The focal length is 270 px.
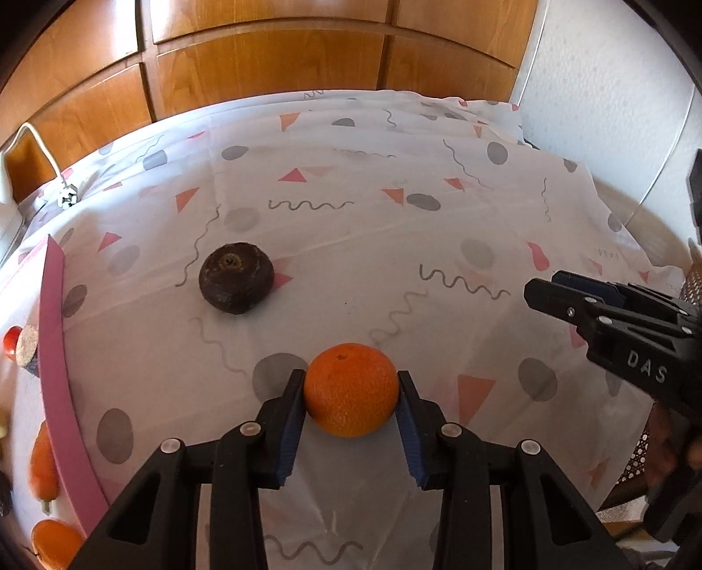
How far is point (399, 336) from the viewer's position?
146mm

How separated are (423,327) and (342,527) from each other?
11.5 centimetres

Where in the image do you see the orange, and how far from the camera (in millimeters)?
[350,389], 92 millimeters

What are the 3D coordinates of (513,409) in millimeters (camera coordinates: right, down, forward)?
(90, 67, 119)

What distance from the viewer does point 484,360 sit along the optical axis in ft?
0.455

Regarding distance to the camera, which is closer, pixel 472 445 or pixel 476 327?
pixel 472 445

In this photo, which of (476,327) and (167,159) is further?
(167,159)

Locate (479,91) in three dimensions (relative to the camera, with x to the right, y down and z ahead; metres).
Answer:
(0.296, -0.459, 0.464)

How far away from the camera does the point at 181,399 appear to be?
0.355 feet

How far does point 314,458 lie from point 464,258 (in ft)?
0.545

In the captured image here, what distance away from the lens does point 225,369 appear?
4.82 inches

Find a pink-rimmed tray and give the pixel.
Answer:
[53, 352]

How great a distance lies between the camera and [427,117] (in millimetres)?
335

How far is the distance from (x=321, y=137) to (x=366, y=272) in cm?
20.8

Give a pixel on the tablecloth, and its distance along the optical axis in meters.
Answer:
[396, 245], 0.191 meters

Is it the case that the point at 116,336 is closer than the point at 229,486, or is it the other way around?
the point at 229,486

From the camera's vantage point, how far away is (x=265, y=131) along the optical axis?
0.272 meters

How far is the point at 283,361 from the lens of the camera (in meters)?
0.130

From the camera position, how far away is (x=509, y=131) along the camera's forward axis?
41.1cm

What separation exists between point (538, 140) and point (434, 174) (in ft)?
1.660
